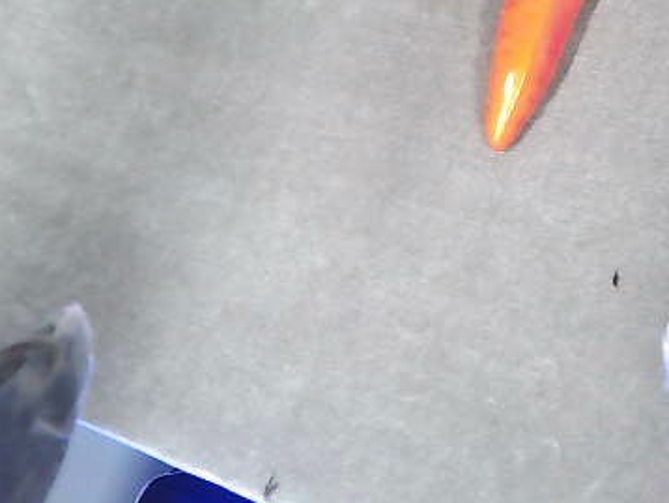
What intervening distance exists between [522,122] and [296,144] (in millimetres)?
105

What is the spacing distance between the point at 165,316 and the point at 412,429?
0.404ft

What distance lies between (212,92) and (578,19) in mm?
175

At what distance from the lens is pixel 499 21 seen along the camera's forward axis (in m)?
0.37

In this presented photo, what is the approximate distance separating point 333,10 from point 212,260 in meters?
0.13

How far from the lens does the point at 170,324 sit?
38.7 cm

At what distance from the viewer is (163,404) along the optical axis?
0.38m

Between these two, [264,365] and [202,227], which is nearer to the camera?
[264,365]

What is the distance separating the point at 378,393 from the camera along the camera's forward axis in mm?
352

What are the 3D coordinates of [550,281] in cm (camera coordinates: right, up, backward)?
(8.8, -1.2, -34.0)

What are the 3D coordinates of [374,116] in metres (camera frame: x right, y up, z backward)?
(0.018, 0.061, -0.379)

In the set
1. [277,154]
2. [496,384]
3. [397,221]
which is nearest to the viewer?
[496,384]

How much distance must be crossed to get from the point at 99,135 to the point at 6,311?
94mm

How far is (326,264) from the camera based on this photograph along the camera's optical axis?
371mm

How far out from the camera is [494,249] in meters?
0.35

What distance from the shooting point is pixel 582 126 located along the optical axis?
34.9 centimetres

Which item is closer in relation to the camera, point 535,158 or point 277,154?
point 535,158

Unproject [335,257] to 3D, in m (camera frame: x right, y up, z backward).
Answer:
(0.000, -0.002, -0.370)

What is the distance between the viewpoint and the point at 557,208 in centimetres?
34.5

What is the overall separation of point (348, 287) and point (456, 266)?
0.05 metres

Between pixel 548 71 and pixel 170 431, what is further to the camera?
pixel 170 431

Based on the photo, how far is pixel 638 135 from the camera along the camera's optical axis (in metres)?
0.34

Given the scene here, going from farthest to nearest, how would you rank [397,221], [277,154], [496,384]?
[277,154], [397,221], [496,384]
